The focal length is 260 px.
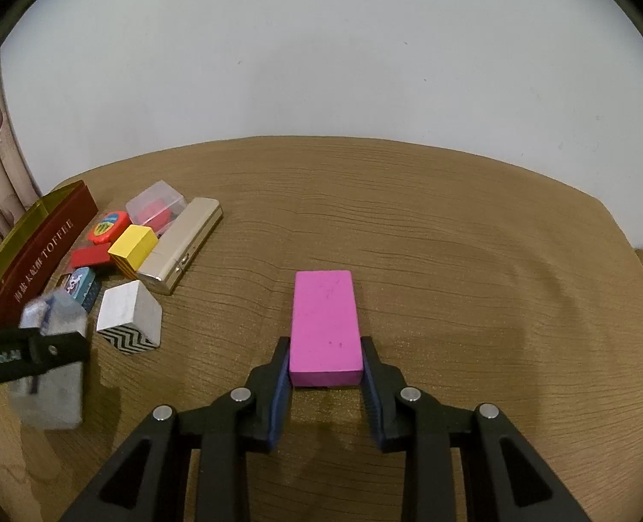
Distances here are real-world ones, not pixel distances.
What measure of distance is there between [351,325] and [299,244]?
0.284 feet

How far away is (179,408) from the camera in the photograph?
10.6 cm

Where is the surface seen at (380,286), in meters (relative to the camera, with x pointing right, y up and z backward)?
(0.034, -0.015, -0.153)

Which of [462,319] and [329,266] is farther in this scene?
[329,266]

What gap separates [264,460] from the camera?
3.52 inches

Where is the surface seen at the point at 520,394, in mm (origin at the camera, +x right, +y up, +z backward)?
(104, -70, -96)

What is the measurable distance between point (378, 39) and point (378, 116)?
103mm

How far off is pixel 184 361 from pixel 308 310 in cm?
7.7

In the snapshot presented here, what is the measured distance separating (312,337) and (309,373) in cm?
1.6

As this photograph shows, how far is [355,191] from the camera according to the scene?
22.4cm

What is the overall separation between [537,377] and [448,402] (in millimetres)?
60

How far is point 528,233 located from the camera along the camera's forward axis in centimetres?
17.9

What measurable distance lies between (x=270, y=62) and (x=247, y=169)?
150 mm

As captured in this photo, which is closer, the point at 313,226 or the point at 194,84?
the point at 313,226

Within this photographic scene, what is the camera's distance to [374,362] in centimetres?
9.1

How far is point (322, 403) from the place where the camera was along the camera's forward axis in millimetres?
109

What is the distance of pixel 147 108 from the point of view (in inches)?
12.12

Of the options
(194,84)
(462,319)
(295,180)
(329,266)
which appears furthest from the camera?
(194,84)

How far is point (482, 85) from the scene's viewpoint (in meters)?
0.23

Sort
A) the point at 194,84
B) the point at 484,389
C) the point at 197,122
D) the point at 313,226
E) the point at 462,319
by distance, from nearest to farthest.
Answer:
1. the point at 484,389
2. the point at 462,319
3. the point at 313,226
4. the point at 194,84
5. the point at 197,122

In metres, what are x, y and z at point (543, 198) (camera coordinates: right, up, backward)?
(0.253, 0.073, -0.218)

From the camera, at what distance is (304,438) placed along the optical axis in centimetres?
9.7
